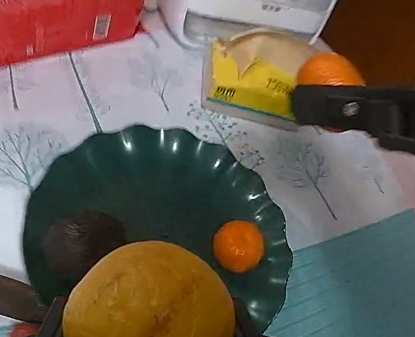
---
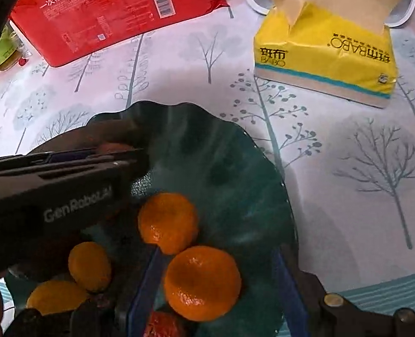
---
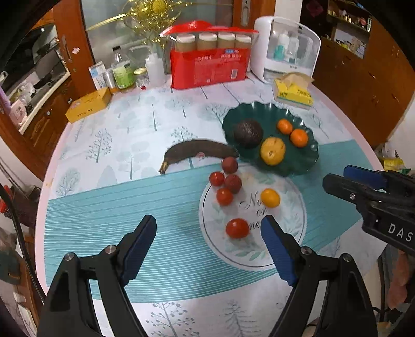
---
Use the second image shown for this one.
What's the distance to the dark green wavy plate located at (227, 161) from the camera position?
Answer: It's about 18.9 cm away.
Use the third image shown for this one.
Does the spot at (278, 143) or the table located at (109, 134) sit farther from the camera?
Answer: That's the table located at (109, 134).
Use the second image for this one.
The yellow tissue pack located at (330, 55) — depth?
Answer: About 18.8 cm from the camera.
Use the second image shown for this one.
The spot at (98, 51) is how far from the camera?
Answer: 34.4 cm or so.
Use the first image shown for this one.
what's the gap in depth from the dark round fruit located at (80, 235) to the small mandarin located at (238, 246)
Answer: 6.0 cm more distance.
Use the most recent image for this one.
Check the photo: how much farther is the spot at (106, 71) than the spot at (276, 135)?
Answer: That's about 6.1 cm.
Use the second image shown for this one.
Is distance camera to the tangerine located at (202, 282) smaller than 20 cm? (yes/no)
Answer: Yes.
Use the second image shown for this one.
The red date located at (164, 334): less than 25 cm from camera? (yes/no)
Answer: Yes.
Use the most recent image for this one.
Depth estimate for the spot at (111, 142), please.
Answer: 35.4 cm from the camera.
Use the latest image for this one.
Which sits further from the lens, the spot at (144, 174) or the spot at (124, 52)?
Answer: That's the spot at (124, 52).
